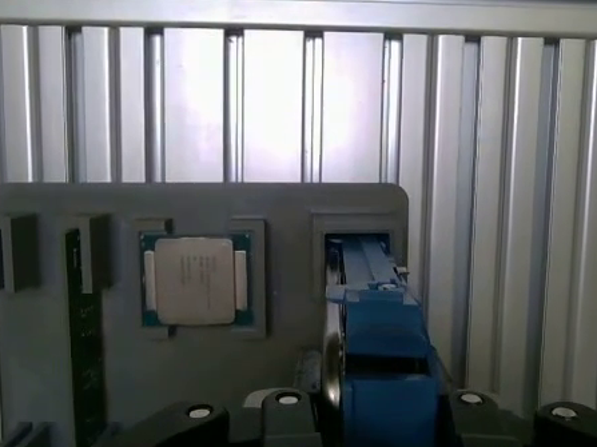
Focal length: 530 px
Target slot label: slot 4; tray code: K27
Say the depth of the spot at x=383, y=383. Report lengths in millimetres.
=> 116
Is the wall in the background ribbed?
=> Yes, the wall behind the panel has vertical ribs.
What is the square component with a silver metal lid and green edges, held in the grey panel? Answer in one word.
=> Processor
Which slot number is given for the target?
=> Slot 4
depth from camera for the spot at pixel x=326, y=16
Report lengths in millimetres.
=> 256
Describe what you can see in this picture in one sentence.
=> A grey panel holds a computer processor and a green circuit board strip, with a blue object in a slot to the right, dark gripper parts along the bottom and a ribbed metallic wall behind.
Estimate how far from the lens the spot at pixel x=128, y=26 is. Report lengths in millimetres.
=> 261
